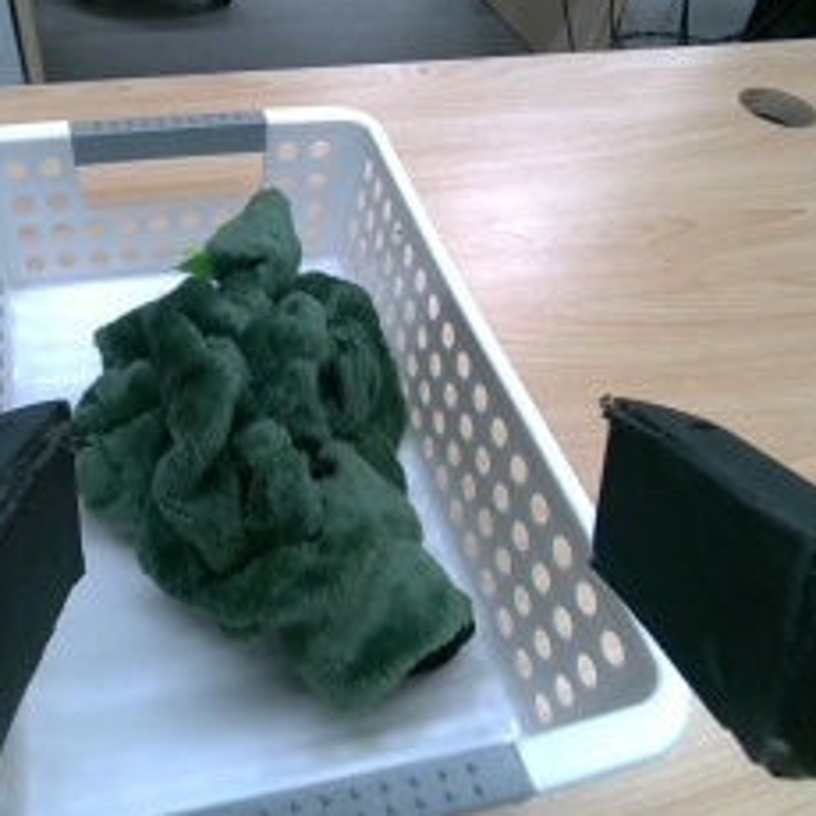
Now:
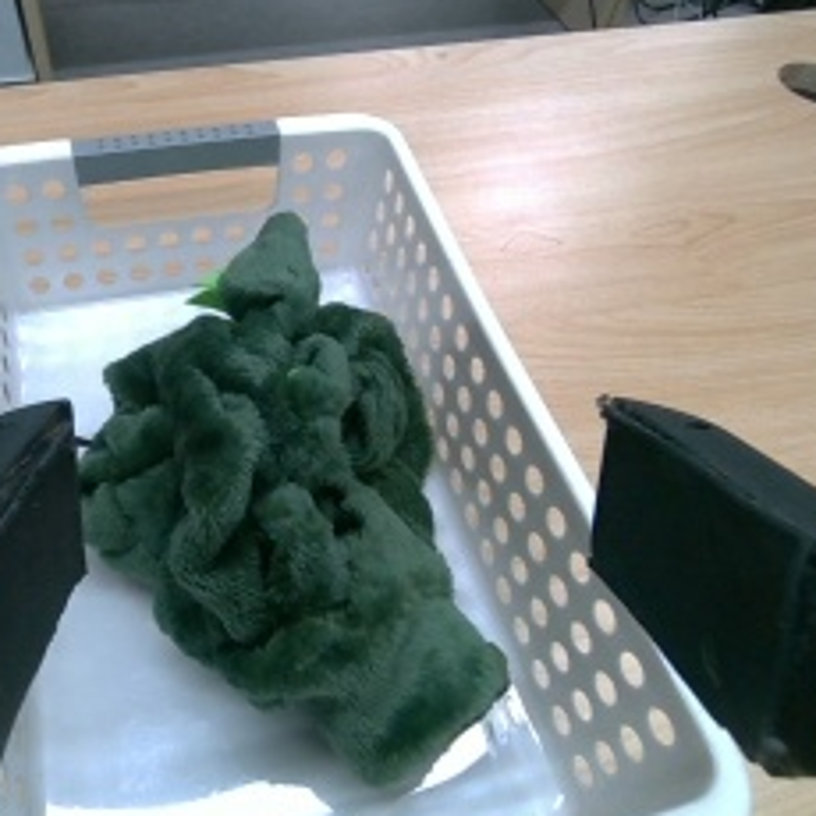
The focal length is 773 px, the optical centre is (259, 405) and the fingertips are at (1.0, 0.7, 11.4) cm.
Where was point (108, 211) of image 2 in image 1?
[102, 194]
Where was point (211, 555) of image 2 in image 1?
[193, 480]
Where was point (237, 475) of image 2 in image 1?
[220, 404]
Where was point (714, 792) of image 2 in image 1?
[655, 696]
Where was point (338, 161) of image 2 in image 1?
[321, 150]
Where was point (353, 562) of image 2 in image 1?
[326, 499]
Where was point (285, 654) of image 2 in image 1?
[261, 579]
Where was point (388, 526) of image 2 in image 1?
[361, 470]
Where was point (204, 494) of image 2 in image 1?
[187, 421]
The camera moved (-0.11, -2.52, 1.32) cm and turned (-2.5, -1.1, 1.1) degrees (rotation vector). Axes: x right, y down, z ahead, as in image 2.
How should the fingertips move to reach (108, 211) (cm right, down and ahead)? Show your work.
Same point in image 1: (102, 194)
Lens distortion: small
With the camera's turn undone = (102, 194) rotated by (2.5, 1.1, -1.1) degrees = (111, 161)
Parallax in y = 161 - 211 = -50 px
Pixels from centre = 161 - 405 = -244 px
Depth = (focal length * move down - pixels from centre * move ahead) / parallax = (773 * (-2.52) - (-244) * 1.32) / (-50) = (-1947.96 - (-322.08)) / (-50) = -1625.88 / (-50) = 32.5 cm
Right of the camera = (x - centre x) * depth / focal length = (108 - 259) * 32.5 / 773 = -6.3 cm
Down from the camera = (y - centre y) * depth / focal length = (211 - 405) * 32.5 / 773 = -8.2 cm
Offset = (right, down, depth) - fingertips = (-6.3, -8.2, 32.5) - (1.0, 0.7, 11.4) = (-7.3, -8.9, 21.1) cm
If I closed now, would that point be between the fingertips? no
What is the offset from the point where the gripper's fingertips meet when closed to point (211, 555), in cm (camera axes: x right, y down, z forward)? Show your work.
Same point in image 1: (193, 480)
Lens distortion: small
With the camera's turn undone = (193, 480) rotated by (2.5, 1.1, -1.1) degrees = (209, 447)
Parallax in y = 447 - 555 = -108 px
Pixels from centre = 447 - 405 = 42 px
Depth = (focal length * move down - pixels from centre * move ahead) / parallax = (773 * (-2.52) - 42 * 1.32) / (-108) = (-1947.96 - 55.44) / (-108) = -2003.4 / (-108) = 18.6 cm
Right of the camera = (x - centre x) * depth / focal length = (211 - 259) * 18.6 / 773 = -1.2 cm
Down from the camera = (y - centre y) * depth / focal length = (555 - 405) * 18.6 / 773 = 3.6 cm
Offset = (right, down, depth) - fingertips = (-1.2, 3.6, 18.6) - (1.0, 0.7, 11.4) = (-2.2, 2.9, 7.2) cm
If I closed now, would that point be between the fingertips? no
